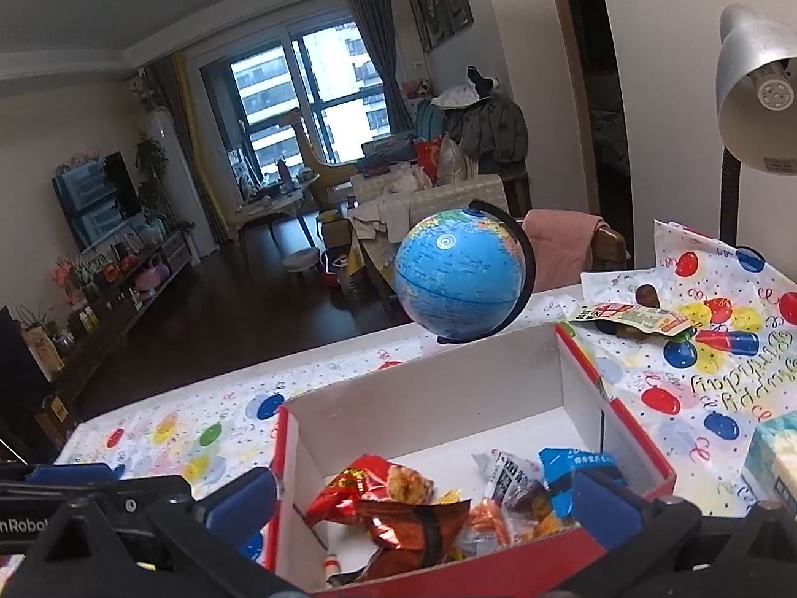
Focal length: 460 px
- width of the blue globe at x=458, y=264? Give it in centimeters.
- 13.1 centimeters
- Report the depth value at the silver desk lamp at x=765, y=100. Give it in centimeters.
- 25.9 centimeters
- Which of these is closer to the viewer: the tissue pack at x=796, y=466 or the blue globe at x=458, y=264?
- the tissue pack
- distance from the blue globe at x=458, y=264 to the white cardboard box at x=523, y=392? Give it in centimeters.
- 14.8 centimeters
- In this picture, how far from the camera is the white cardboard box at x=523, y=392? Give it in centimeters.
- 47.1 centimeters
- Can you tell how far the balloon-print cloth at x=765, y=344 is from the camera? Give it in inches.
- 17.0 inches
